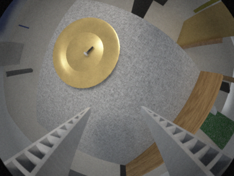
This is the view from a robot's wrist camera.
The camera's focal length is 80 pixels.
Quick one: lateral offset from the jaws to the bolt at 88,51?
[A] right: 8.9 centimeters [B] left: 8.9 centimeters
B
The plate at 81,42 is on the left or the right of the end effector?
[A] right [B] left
B
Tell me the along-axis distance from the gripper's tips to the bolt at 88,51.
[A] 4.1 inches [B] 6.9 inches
B
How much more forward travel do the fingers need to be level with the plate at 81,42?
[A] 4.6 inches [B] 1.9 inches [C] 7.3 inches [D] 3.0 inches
C
